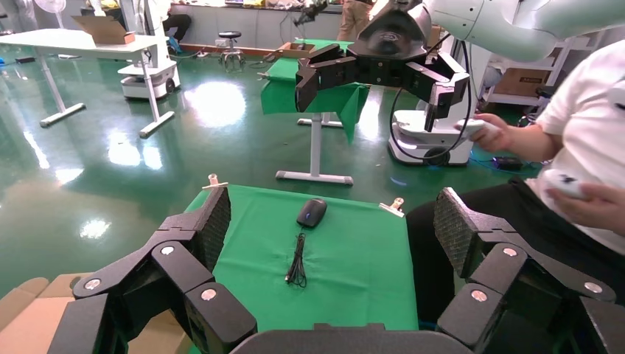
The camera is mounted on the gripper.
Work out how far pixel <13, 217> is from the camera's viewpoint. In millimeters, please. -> It's roughly 1998 millimeters from the lens.
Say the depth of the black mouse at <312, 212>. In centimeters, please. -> Close to 83.6 centimeters.
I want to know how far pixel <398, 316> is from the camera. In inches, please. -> About 24.7 inches from the camera.
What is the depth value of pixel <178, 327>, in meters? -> About 0.583 meters from the camera.
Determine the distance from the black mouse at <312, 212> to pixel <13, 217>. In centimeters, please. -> Just about 221.4 centimeters.
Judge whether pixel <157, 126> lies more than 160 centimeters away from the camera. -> yes
